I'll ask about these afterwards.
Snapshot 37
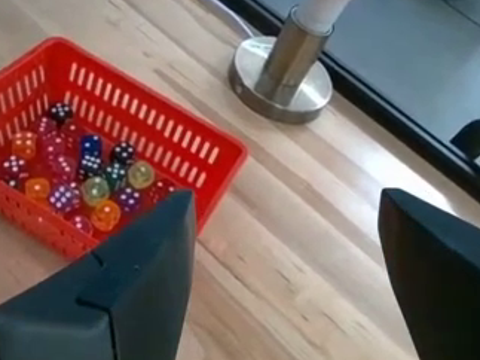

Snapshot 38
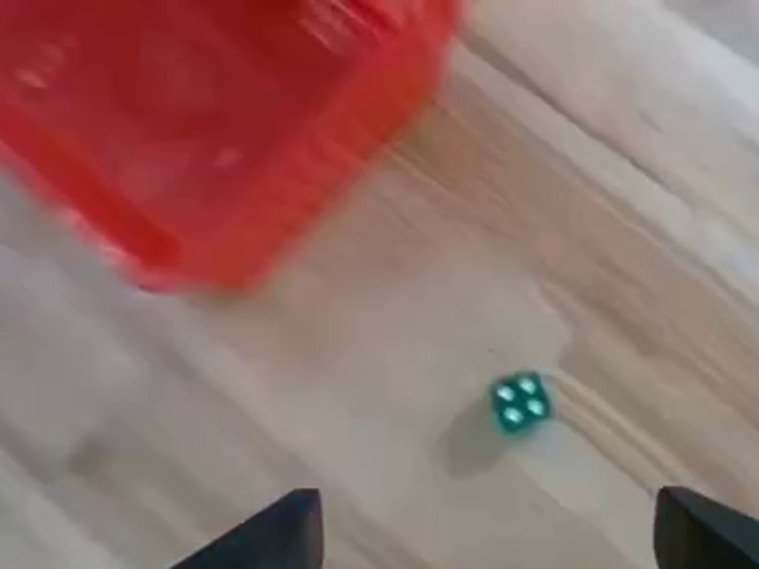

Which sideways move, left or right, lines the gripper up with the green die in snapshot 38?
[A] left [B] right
B
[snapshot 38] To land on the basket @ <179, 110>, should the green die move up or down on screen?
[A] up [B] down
A
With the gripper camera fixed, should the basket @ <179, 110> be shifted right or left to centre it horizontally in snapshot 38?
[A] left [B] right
B
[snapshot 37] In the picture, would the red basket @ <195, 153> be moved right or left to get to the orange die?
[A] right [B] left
B
